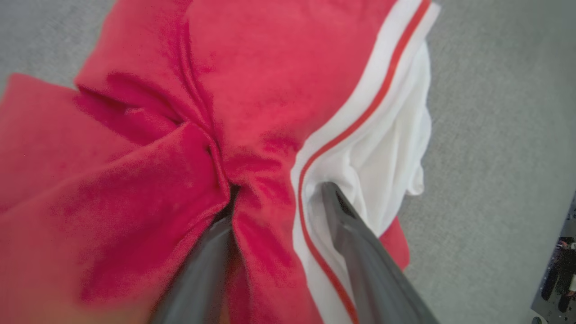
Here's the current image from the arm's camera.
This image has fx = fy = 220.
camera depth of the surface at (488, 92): 0.132m
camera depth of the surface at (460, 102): 0.129m
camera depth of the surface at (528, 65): 0.139m
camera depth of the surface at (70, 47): 0.124m
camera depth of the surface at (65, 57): 0.122m
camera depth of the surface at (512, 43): 0.139m
